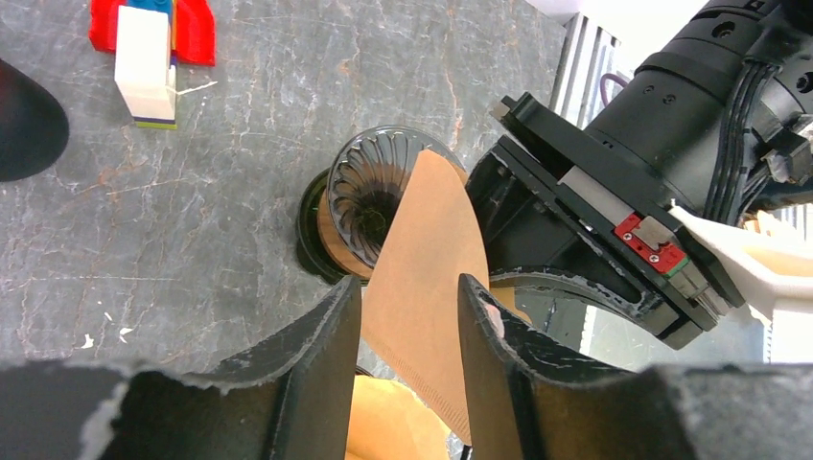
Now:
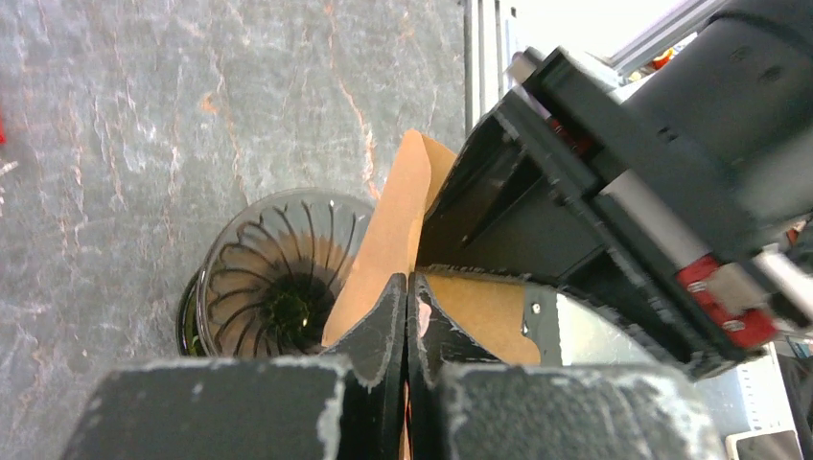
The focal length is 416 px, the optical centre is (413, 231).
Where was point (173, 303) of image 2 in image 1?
[289, 202]
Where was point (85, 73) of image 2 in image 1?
[269, 29]
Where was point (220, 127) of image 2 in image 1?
[349, 87]
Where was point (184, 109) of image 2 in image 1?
[327, 68]
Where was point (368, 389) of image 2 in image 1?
on the gripper
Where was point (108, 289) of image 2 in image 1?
[251, 181]
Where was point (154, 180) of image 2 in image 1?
[296, 114]
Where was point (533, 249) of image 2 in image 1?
moved
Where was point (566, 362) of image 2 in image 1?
[583, 350]
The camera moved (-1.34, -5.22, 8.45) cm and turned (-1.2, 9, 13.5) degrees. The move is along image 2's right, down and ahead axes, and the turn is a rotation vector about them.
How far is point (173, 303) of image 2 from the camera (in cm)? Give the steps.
In image 1: (289, 202)
Lens distortion: small
With the camera's turn undone = (289, 202) rotated by (1.2, -9, -13.5) degrees = (209, 231)
Parallax in y = 231 − 303 = -72 px
Pixels from centre = 231 − 231 = 0 px
Depth = (focal length × move down − pixels from centre × move ahead) ÷ parallax = (416 × (-5.22) − 0 × 8.45) ÷ (-72) = (-2171.52 − 0) ÷ (-72) = -2171.52 ÷ (-72) = 30.2 cm
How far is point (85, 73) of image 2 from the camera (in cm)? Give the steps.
In image 1: (269, 29)
Lens distortion: small
With the camera's turn undone = (269, 29) rotated by (1.2, -9, -13.5) degrees = (140, 52)
Parallax in x = 140 − 85 = 55 px
Pixels from centre = 140 − 413 = -273 px
Depth = (focal length × move right − pixels from centre × move ahead) ÷ parallax = (416 × (-1.34) − (-273) × 8.45) ÷ 55 = (-557.44 − (-2306.85)) ÷ 55 = 1749.41 ÷ 55 = 31.8 cm
